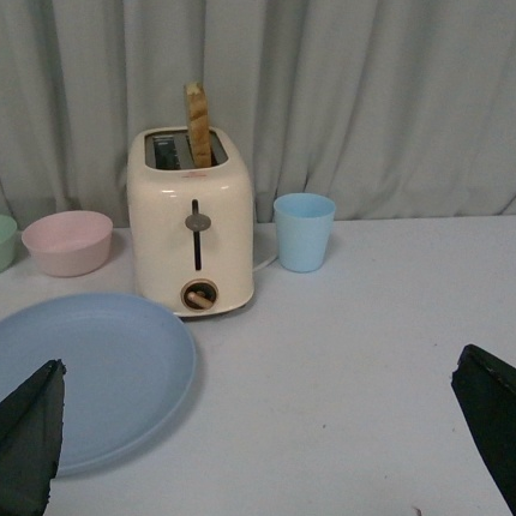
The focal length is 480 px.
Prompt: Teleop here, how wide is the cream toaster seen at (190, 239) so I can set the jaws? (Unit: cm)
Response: 12.7

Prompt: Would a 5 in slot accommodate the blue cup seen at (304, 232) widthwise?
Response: Yep.

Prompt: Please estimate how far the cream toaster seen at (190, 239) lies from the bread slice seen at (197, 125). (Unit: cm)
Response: 12.8

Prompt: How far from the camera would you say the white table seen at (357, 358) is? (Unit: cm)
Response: 48.1

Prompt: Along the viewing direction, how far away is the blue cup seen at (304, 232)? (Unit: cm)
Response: 57.9

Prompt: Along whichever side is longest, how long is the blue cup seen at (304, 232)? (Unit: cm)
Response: 10.5

